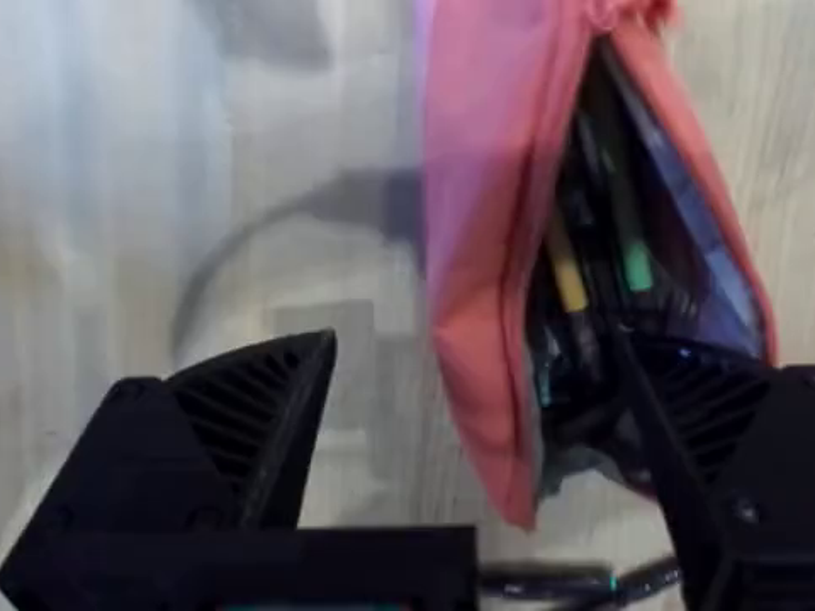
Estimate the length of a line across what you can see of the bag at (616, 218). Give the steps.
Actual size ≈ 10.0 cm
Edges: (426, 281), (723, 184)
Apparent size = √((723 − 426)² + (281 − 184)²) = 312 px
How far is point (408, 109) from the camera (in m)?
0.263
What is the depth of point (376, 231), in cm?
27.4
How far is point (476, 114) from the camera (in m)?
0.193
